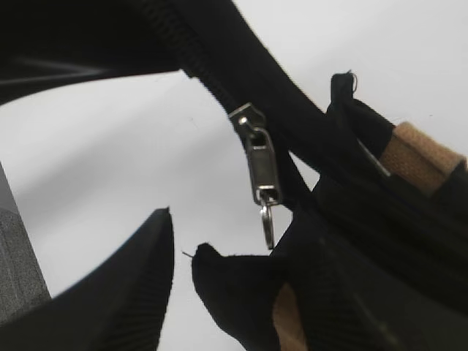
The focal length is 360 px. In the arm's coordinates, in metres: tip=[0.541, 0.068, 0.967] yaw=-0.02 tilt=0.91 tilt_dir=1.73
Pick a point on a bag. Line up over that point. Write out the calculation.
Bag: pixel (366, 272)
Going straight down, the gripper lands at: (240, 246)
Offset right in the image ≈ 0.037 m
Offset up in the image ≈ -0.018 m
Image right, in the arm's axes = (cos(yaw), sin(yaw)) = (cos(-0.02), sin(-0.02)) = (1.000, -0.020)
Image up, in the arm's axes = (-sin(yaw), cos(yaw)) = (0.020, 1.000)
Move = offset right * image right + offset up * image up = 0.037 * (1.000, -0.020) + (-0.018) * (0.020, 1.000) = (0.037, -0.019) m
Goal = tip + move = (0.541, 0.068) + (0.037, -0.019) = (0.578, 0.049) m
Distance to move = sqrt(0.037^2 + (-0.019)^2) = 0.042 m
Already lined up (within 0.02 m)? 0.042 >= 0.02, so no
